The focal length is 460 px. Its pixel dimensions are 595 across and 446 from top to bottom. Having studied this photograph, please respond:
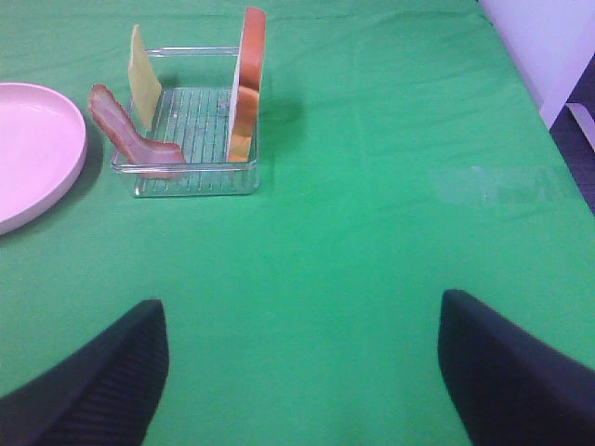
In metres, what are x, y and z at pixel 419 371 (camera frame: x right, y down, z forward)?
(0.092, 0.124, 0.353)

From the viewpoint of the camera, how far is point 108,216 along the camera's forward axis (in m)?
0.44

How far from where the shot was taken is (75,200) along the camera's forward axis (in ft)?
1.49

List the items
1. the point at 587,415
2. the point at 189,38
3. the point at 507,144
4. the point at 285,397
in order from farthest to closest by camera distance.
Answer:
the point at 189,38 → the point at 507,144 → the point at 285,397 → the point at 587,415

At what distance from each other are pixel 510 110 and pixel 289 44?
295 millimetres

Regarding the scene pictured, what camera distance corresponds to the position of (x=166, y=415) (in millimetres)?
331

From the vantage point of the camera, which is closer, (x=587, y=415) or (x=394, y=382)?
(x=587, y=415)

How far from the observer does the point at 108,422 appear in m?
0.09

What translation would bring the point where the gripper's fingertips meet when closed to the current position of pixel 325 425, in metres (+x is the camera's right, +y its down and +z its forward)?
(0.020, 0.122, 0.208)

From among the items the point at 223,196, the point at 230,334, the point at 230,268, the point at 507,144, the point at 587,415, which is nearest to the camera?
the point at 587,415

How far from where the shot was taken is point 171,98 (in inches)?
21.98

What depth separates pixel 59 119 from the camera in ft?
1.68

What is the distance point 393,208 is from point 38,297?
1.061 feet

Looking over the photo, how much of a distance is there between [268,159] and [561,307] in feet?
0.99

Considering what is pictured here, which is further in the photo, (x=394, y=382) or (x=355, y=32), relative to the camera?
(x=355, y=32)

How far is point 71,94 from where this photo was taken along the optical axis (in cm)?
55.8

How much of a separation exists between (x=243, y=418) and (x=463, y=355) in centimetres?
26.4

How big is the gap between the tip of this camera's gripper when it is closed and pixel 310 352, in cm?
25.4

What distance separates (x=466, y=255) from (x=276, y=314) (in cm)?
17.9

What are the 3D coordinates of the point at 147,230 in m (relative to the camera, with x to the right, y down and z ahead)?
(-0.140, 0.022, 0.433)

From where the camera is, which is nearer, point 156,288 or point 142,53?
point 156,288

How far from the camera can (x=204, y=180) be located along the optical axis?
0.46 metres

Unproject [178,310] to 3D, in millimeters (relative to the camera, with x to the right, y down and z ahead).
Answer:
(-98, 85, 382)

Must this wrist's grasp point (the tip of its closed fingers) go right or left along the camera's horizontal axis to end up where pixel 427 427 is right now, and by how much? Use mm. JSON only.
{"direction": "right", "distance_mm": 90}

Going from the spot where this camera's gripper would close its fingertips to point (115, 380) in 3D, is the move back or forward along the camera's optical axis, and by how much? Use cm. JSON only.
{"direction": "back", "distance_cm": 3.1}

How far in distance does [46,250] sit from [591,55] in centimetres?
66.0

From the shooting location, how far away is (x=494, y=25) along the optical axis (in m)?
0.71
